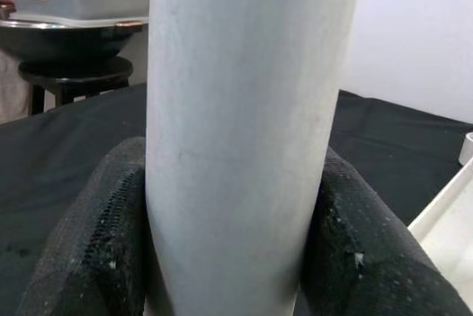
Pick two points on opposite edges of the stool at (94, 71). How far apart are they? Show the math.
Physical size ≈ 22.2 cm
Opposite edges: (31, 88), (130, 63)
Apparent size = √((130 − 31)² + (88 − 63)²) = 102 px
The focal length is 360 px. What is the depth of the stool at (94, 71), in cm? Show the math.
Depth = focal length × physical size ÷ apparent size = 360 × 22.2 ÷ 102 = 78.4 cm
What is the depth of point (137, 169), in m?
0.072
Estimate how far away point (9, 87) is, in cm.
86.8
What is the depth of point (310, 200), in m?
0.065
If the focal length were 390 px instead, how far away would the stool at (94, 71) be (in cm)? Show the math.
Depth = focal length × physical size ÷ apparent size = 390 × 22.2 ÷ 102 = 84.9 cm
